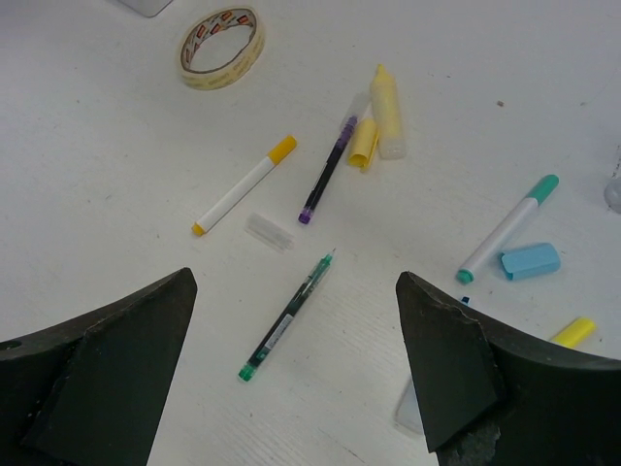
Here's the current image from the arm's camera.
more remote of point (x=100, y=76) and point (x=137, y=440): Point (x=100, y=76)
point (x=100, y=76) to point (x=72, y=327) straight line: 0.408 m
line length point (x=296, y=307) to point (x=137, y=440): 0.199 m
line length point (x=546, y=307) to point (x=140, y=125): 0.398 m
